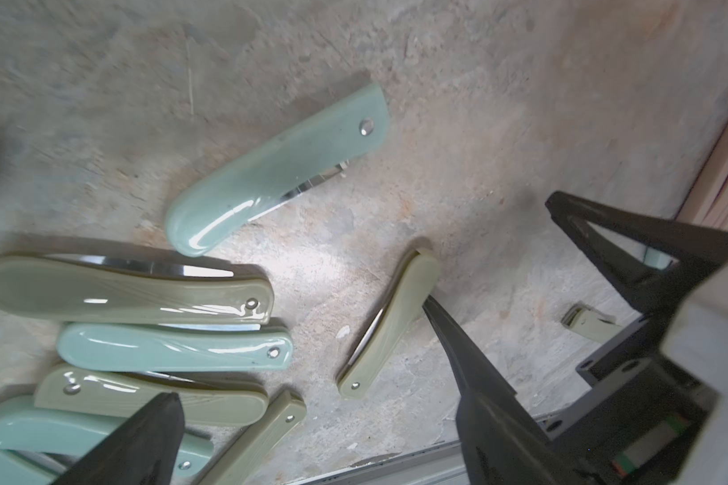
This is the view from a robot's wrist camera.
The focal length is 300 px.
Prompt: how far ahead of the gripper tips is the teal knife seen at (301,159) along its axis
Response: 5.2 centimeters

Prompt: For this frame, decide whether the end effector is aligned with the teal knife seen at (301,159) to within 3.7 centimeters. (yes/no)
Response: no

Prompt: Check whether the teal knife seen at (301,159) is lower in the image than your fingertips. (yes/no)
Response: no

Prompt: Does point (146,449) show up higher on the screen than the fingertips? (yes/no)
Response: no

